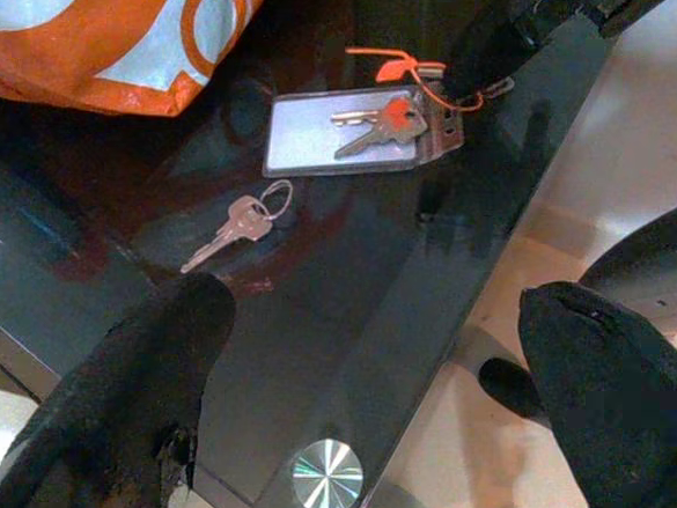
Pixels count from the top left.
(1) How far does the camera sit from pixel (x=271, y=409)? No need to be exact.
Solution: 20 cm
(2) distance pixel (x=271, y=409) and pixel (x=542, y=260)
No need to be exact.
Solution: 70 cm
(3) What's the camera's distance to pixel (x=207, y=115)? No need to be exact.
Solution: 28 cm
